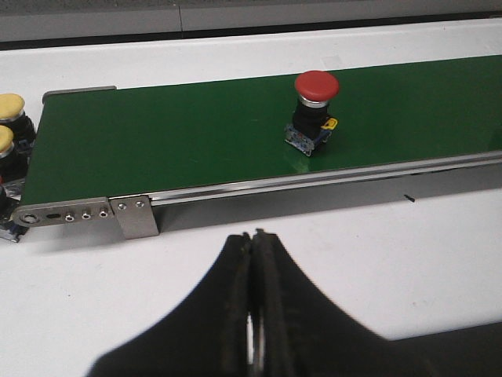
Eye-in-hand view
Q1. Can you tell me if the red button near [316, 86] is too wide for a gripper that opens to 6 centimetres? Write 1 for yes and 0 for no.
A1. 0

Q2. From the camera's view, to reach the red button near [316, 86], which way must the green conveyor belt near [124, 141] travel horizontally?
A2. right

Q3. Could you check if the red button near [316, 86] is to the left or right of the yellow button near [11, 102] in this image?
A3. right

